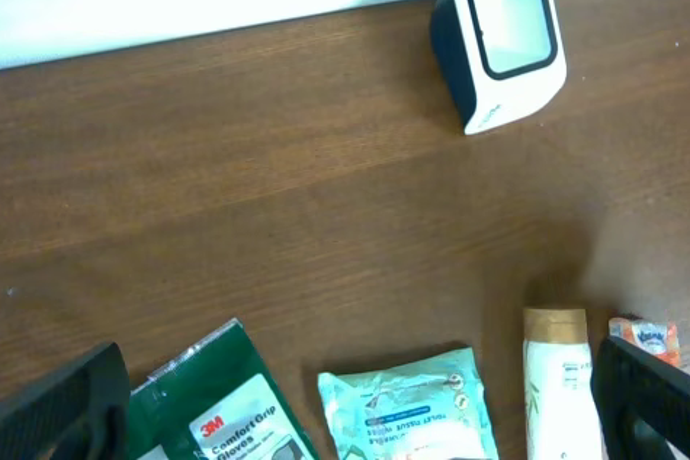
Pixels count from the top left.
Q1. Along the gripper's pointing direction, how far is the fingertip plane from the green glove package at pixel (208,411)?
1: 34.2 centimetres
2: 71.7 centimetres
3: 7.7 centimetres
4: 16.3 centimetres
A1. 4

Q2. does the gripper need to shift left to line up with the green glove package at pixel (208,411)
1: No
2: Yes
A2. 2

Q3. I need to line up with the pack at pixel (406,411). How far sideways?
1: right: 3.1 centimetres
2: left: 3.1 centimetres
A3. 1

Q4. Given the gripper's current pointing direction, how far ahead of the fingertips is the pack at pixel (406,411)?
1: 8.3 centimetres
2: 16.7 centimetres
A4. 2

